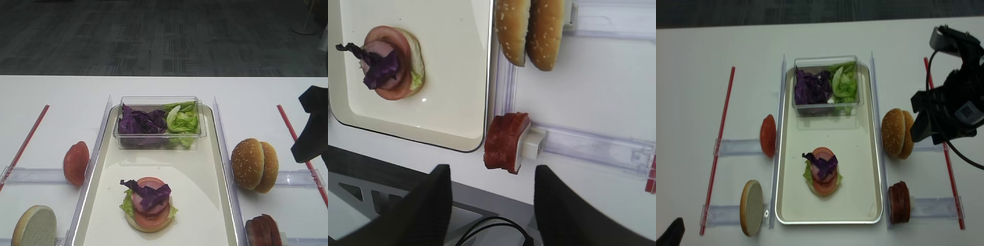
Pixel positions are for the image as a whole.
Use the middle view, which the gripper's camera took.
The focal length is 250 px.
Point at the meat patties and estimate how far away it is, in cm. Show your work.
Position in the image: (504, 141)
Endpoints: (498, 168), (513, 112)
Apparent size = √((513 - 498)² + (168 - 112)²) = 58 px
Real size ≈ 6.1 cm
Distance = focal length · real size / apparent size = 250 · 6.1 / 58 = 26.3 cm
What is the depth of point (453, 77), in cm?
31.8
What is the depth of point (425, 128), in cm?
35.3
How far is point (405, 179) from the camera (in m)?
0.56
